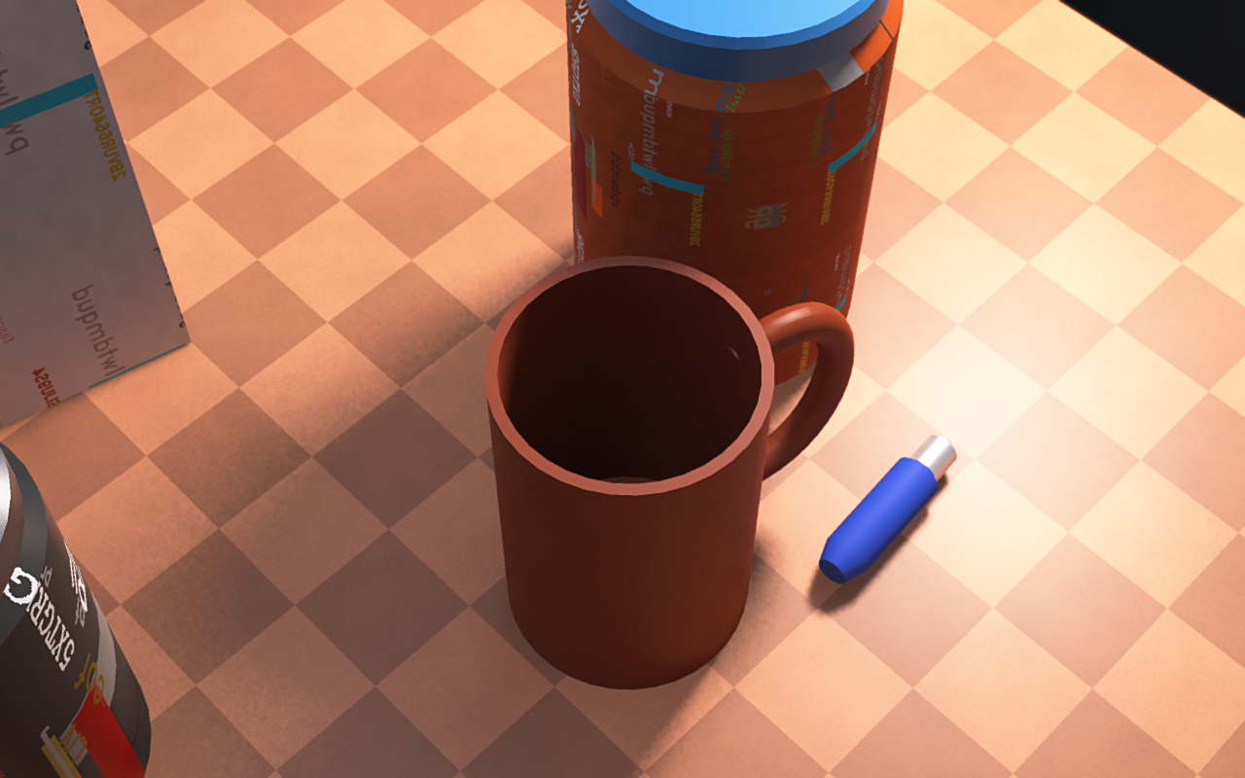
distance from the plug seen at column 886, row 511 to the mug seen at column 636, row 414 is roughly eight centimetres
